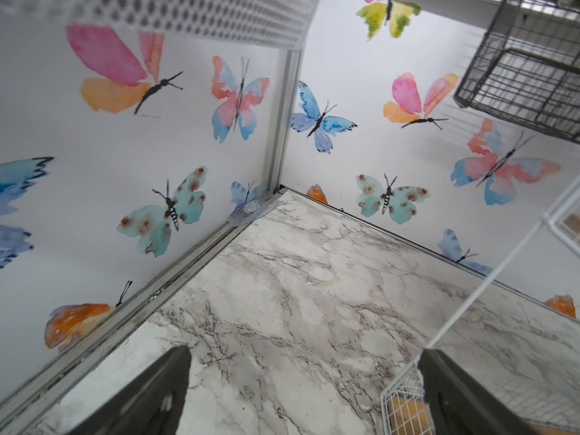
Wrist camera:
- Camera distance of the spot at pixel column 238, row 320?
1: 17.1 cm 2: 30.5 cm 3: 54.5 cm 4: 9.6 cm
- 2: 30.5 cm
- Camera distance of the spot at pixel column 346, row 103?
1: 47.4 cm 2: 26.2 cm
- 1: 47.4 cm
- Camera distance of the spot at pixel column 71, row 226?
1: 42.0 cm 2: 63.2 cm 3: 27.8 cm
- 3: 27.8 cm
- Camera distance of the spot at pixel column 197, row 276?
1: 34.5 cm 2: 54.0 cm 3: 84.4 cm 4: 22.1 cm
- 1: 34.5 cm
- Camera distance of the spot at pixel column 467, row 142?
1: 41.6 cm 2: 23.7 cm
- 1: 41.6 cm
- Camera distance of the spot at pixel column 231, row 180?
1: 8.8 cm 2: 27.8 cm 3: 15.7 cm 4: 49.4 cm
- 4: 49.4 cm
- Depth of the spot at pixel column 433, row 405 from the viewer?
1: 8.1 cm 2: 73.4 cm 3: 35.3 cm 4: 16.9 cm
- 1: 8.1 cm
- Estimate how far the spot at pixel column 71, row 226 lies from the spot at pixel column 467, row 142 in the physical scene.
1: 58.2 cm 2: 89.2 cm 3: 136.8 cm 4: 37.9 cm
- 1: 58.2 cm
